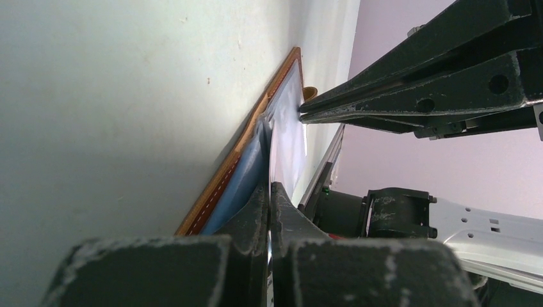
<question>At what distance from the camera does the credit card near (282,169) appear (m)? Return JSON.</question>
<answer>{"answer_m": 0.176}</answer>
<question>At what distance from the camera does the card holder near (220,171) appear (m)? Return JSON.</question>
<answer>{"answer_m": 0.116}</answer>
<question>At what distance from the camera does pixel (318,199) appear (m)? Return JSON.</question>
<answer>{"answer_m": 0.382}</answer>
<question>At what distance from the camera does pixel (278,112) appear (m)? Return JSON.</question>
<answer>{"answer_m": 0.158}</answer>
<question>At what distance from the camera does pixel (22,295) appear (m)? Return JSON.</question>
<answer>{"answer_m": 0.053}</answer>
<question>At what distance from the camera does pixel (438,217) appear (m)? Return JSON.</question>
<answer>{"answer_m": 0.329}</answer>
